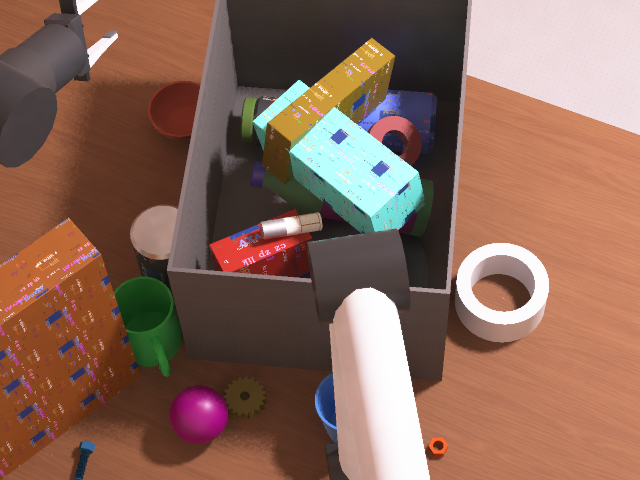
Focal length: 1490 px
Q1. What's the depth of the surface at <307, 302> in this frame? A rough figure will do.
A1. 1.6 m, roughly.

Q2. How far is it from the battery at <290, 226> over to the nut at <436, 452>? A rough figure will do.
A2. Best guess: 0.3 m.

Q3. What distance is the surface at <418, 313> from the camera at? A rough figure will do.
A3. Maybe 1.6 m.

Q4. Give the depth of the nut at <436, 452> relative to the camera. A rough figure will do.
A4. The nut at <436, 452> sits about 1.7 m away.

Q5. Find the distance between the battery at <290, 226> and the camera. A rough figure will do.
A5. It's roughly 1.7 m from the lens.

Q6. Guess how far the gear at <245, 405> is from the lens. A rough figure will do.
A6. 1.7 m, roughly.

Q7. The surface at <418, 313> from the surface at <7, 65>, distance? A rough figure will do.
A7. Straight line: 0.5 m.

